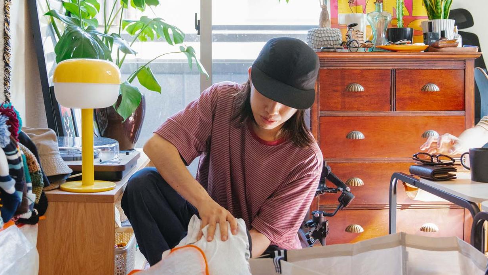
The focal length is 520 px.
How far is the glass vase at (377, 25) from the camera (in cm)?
293.0
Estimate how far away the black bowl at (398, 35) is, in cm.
278.3
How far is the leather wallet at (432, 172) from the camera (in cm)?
170.4
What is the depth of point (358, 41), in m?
2.754
